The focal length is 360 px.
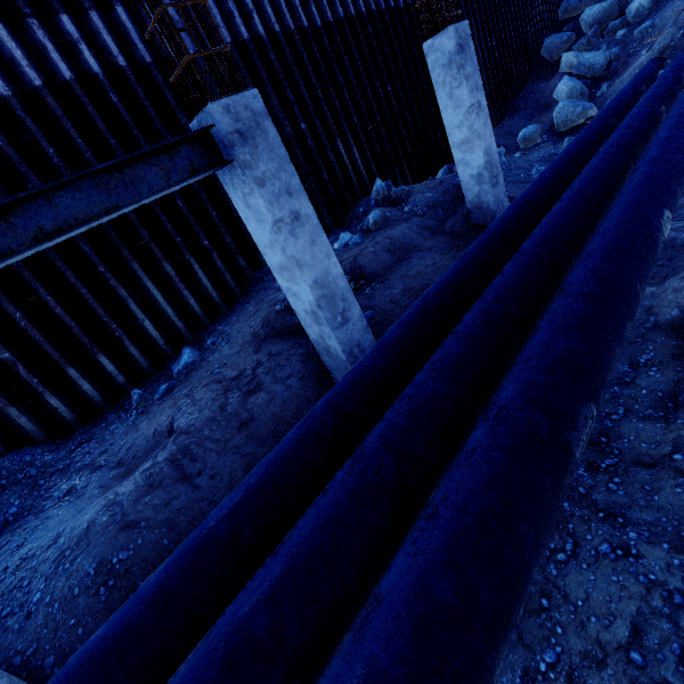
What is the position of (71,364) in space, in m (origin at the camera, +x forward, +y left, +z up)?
(6.66, 4.87, -0.40)

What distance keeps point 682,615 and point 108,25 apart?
36.6 ft

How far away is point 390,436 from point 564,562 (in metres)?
2.06

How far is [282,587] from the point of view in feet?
7.18

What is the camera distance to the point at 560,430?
2.36 m

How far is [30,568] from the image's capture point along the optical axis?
4.58 meters

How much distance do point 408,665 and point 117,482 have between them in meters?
5.27

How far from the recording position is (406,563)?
199 cm

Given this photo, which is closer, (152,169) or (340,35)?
(152,169)

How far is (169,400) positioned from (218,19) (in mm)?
8142

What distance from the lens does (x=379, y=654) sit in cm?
169

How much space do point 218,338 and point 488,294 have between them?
18.1ft

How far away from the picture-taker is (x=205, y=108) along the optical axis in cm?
371

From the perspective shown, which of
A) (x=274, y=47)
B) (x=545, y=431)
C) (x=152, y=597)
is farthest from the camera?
(x=274, y=47)

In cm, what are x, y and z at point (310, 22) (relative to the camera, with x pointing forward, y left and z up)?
(956, 82, 841)

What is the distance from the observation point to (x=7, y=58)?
5911mm

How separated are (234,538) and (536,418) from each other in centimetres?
234

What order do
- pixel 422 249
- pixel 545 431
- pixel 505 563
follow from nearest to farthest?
pixel 505 563, pixel 545 431, pixel 422 249

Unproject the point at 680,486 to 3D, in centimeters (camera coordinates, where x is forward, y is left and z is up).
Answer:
(336, -316, -135)

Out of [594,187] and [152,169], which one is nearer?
[152,169]

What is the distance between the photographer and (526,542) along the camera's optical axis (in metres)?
1.97

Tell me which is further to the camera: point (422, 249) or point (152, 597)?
point (422, 249)

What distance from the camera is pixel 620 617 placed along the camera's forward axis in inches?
110
